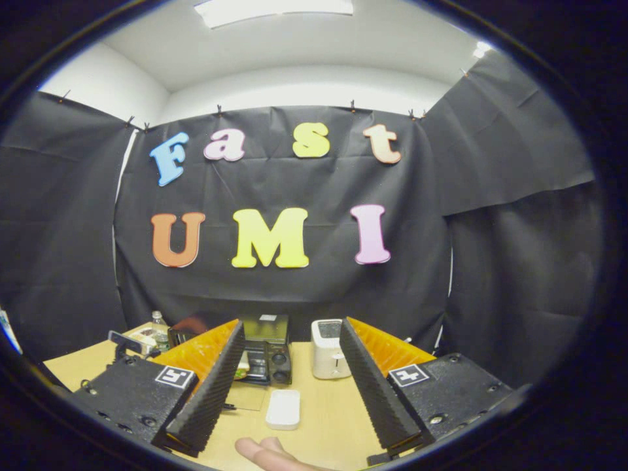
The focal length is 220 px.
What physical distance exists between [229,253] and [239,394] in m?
0.704

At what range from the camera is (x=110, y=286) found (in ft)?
2.291

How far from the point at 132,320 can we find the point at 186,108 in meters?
1.588

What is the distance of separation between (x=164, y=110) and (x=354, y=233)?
1.612m

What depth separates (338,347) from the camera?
511 millimetres

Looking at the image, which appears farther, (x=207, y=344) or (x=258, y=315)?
(x=258, y=315)

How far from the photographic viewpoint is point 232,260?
0.930 meters

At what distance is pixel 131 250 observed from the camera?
32.07 inches

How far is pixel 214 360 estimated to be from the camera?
0.269 ft

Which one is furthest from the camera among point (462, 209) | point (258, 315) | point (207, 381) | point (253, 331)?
point (462, 209)

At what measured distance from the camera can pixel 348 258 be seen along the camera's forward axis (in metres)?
0.971

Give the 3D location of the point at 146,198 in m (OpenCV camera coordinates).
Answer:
(-0.903, -0.241, 0.873)

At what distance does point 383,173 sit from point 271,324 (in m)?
0.960

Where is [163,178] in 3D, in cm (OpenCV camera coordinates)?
(-80.9, -36.4, 90.5)

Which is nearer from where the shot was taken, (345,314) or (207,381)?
(207,381)

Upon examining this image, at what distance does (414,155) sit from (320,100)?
2.284 feet

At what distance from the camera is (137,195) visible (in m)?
0.860

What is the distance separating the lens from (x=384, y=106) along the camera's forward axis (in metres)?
1.117

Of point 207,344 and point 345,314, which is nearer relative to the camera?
point 207,344

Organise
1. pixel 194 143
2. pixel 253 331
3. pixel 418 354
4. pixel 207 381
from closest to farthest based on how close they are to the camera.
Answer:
1. pixel 207 381
2. pixel 418 354
3. pixel 253 331
4. pixel 194 143

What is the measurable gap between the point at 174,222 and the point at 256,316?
69.0cm

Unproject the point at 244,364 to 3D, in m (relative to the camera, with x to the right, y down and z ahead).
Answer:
(-0.184, 0.425, 0.481)

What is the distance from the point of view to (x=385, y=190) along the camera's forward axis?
1.020 meters
